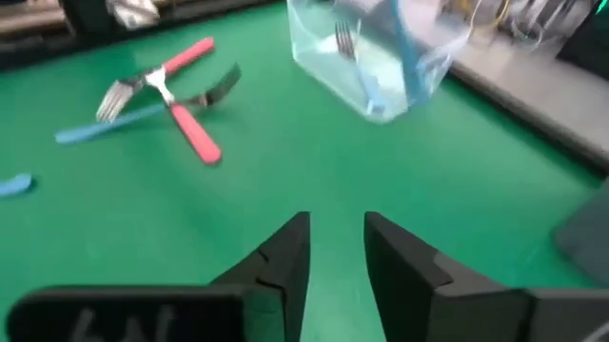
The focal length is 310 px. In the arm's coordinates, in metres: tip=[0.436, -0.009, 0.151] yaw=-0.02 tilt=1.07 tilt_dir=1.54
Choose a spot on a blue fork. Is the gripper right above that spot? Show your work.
Blue fork: at (367, 84)
Spot straight below the gripper: (321, 330)
Gap right in the image ≈ 0.055 m
Gap up in the image ≈ 0.238 m
Image right, in the arm's axes = (cos(yaw), sin(yaw)) = (cos(-0.02), sin(-0.02)) = (1.000, -0.020)
Image up, in the arm's axes = (-sin(yaw), cos(yaw)) = (0.020, 1.000)
Move = gap right * image right + gap up * image up = 0.055 * (1.000, -0.020) + 0.238 * (0.020, 1.000) = (0.060, 0.237) m
Target = tip + move = (0.436, -0.009) + (0.060, 0.237) = (0.496, 0.228) m
Distance to move = sqrt(0.060^2 + 0.237^2) = 0.244 m
Lined up (within 0.02 m)? 0.244 >= 0.02, so no
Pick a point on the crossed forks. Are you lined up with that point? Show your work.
Crossed forks: at (166, 95)
Spot straight below the gripper: (321, 330)
Gap right in the image ≈ -0.174 m
Gap up in the image ≈ 0.242 m
Image right, in the arm's axes = (cos(yaw), sin(yaw)) = (cos(-0.02), sin(-0.02)) = (1.000, -0.020)
Image up, in the arm's axes = (-sin(yaw), cos(yaw)) = (0.020, 1.000)
Move = gap right * image right + gap up * image up = -0.174 * (1.000, -0.020) + 0.242 * (0.020, 1.000) = (-0.169, 0.245) m
Target = tip + move = (0.436, -0.009) + (-0.169, 0.245) = (0.267, 0.236) m
Distance to move = sqrt((-0.169)^2 + 0.245^2) = 0.298 m
Lined up (within 0.02 m)? 0.298 >= 0.02, so no
